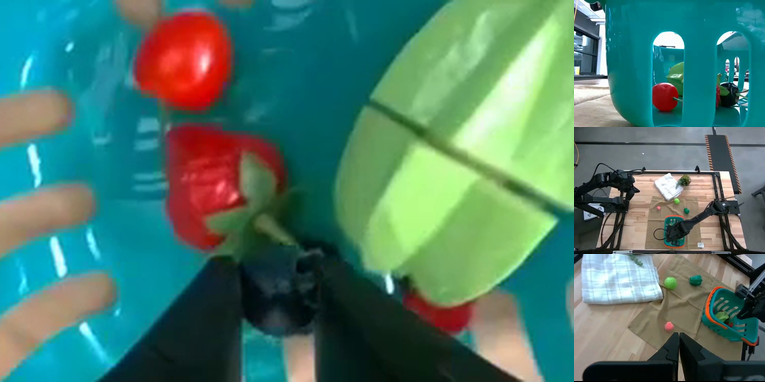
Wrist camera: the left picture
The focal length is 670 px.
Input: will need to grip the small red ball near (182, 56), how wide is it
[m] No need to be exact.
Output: 0.02
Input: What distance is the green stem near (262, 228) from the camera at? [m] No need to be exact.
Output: 0.16
